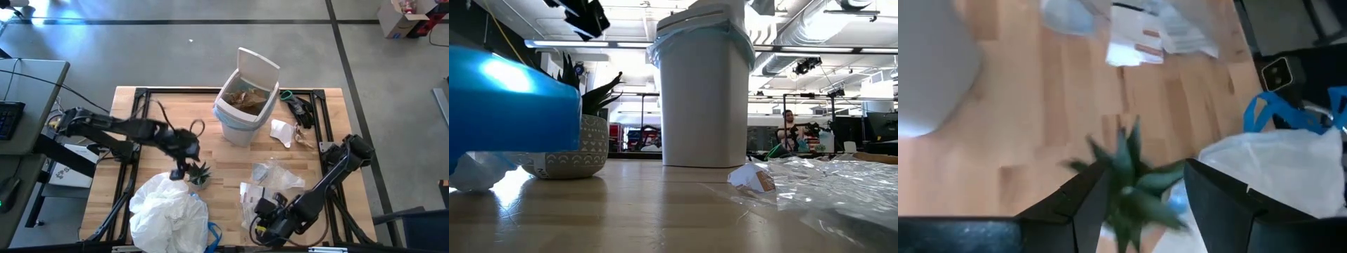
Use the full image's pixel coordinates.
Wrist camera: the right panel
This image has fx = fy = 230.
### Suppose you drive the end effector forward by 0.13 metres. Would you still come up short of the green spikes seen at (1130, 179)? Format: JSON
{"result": false}

